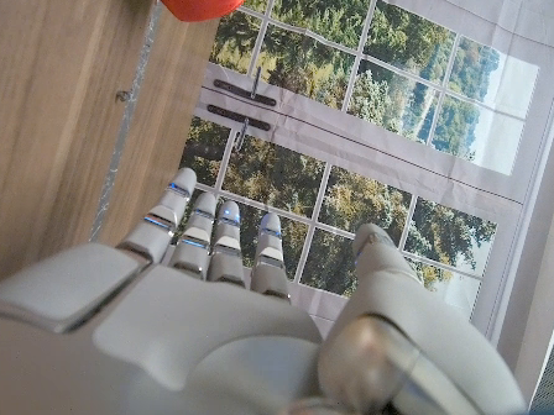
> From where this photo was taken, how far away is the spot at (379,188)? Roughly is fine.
The spot at (379,188) sits about 0.57 metres away.
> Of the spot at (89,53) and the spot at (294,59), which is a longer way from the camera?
The spot at (294,59) is deeper.
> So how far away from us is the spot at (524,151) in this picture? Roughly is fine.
0.62 metres.
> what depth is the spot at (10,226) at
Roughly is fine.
I'd say 0.16 metres.
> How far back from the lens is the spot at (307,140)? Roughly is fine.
Close to 0.55 metres.
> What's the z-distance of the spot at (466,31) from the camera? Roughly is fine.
I'd say 0.61 metres.
